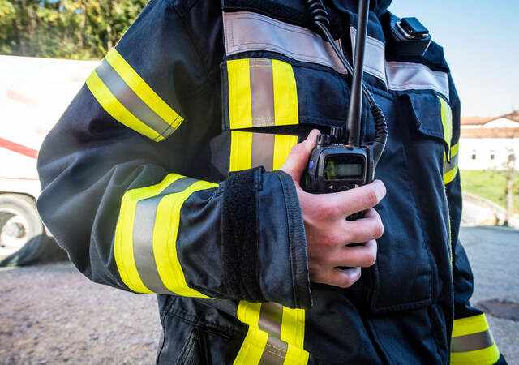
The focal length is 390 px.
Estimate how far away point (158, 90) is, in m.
0.426
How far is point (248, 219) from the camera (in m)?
0.354
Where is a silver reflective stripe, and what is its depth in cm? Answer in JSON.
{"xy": [276, 39], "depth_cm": 45.1}
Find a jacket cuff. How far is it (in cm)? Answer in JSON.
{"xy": [296, 242], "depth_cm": 34.5}
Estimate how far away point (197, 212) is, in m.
0.375
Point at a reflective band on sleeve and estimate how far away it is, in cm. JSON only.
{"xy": [153, 237], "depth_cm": 38.1}
